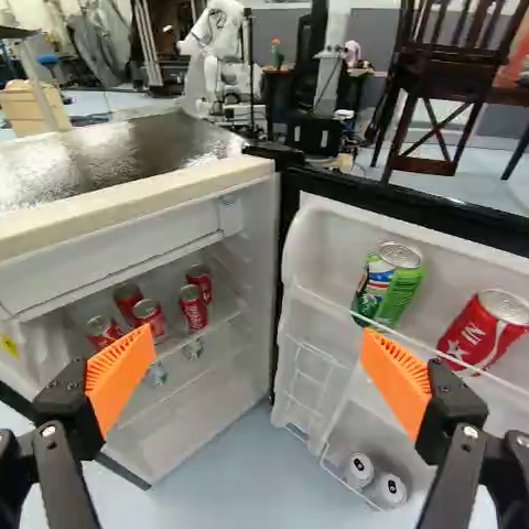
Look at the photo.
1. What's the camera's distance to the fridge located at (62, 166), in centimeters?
35.9cm
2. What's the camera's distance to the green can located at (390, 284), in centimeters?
30.4cm
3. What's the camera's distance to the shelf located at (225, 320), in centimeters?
65.9cm
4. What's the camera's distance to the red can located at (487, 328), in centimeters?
26.8cm
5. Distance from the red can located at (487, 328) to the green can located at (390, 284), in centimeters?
10.1cm
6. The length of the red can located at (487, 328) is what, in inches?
3.5in
